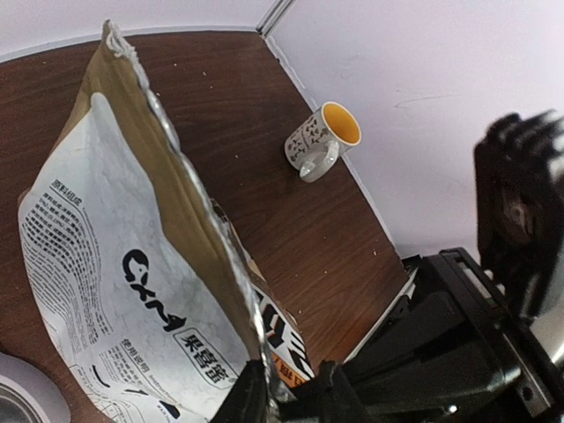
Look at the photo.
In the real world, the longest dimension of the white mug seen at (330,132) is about 13.9 cm.
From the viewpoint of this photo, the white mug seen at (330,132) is 44.6 cm away.
